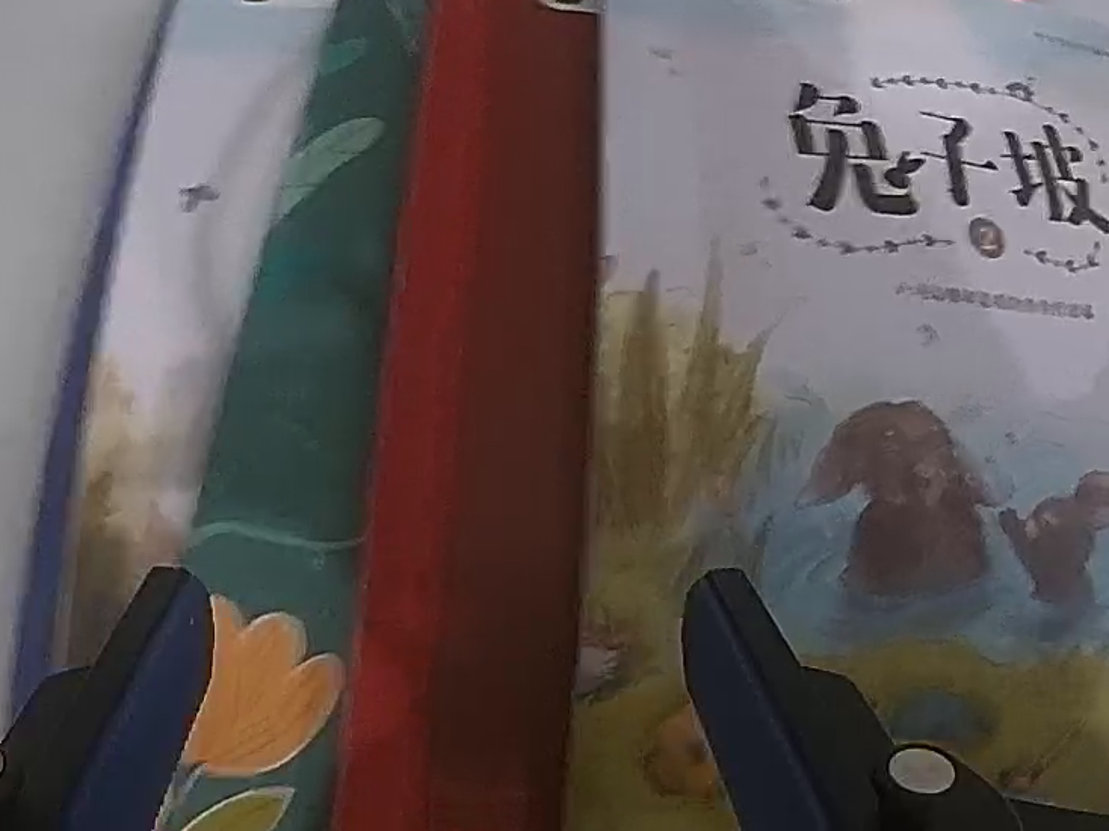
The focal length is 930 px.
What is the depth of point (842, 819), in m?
0.069
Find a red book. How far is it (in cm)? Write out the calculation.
Location: (469, 608)
Edge pixels: (380, 406), (589, 429)
Apparent size = √((589 − 380)² + (429 − 406)²) = 210 px
True size ≈ 3.8 cm
Depth = focal length × true size / apparent size = 930 × 3.8 / 210 = 16.8 cm
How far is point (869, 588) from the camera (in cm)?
15.0
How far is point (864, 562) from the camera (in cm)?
15.2
